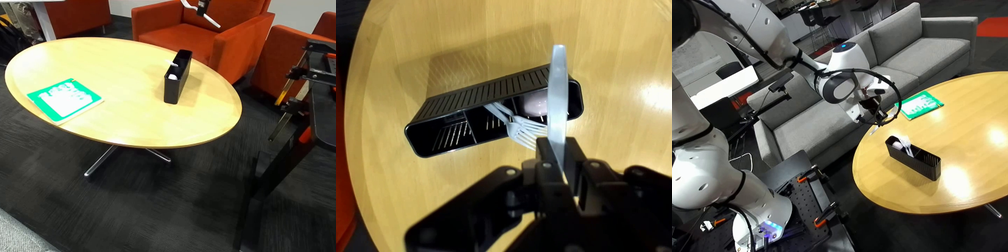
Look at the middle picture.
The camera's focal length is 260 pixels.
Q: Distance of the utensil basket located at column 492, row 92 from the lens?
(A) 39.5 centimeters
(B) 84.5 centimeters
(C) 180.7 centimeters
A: A
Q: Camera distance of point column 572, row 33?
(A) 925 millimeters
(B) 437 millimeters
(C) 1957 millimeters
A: B
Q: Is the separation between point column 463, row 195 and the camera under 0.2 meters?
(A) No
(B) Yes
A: B
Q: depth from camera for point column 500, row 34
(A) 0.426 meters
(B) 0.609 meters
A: A
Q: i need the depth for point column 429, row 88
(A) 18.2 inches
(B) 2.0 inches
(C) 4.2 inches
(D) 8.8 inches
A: A
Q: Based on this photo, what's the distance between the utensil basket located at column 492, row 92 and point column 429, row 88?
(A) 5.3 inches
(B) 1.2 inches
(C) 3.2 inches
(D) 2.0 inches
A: A
